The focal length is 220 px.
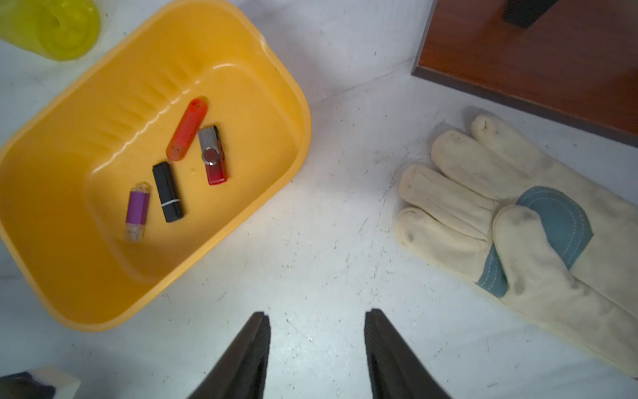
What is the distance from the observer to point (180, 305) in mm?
226

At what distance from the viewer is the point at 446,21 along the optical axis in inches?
8.46

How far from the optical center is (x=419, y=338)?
21.4cm

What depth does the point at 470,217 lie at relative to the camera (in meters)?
0.208

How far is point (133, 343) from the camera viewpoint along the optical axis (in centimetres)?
22.6

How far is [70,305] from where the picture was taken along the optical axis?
171 mm

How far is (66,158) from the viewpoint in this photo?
8.21 inches

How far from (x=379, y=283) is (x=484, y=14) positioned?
26.2cm

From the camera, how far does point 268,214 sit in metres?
0.228

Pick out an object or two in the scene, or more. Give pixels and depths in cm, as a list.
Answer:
- red swivel drive (213, 155): 21.9 cm
- black capped drive (168, 191): 22.2 cm
- purple drive (137, 210): 22.4 cm
- work glove (500, 207): 20.7 cm
- orange drive (187, 130): 22.6 cm

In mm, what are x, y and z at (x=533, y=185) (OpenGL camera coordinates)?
(204, 9, -209)

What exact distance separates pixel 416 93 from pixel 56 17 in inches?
15.18

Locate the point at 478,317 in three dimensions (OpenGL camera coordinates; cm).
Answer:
(15.6, -10.8, -21.3)

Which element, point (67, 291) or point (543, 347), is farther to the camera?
point (543, 347)

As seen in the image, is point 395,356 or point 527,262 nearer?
point 395,356

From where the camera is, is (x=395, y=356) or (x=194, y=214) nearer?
(x=395, y=356)

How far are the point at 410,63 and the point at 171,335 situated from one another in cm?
35.5

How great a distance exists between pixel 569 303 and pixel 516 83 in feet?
0.620
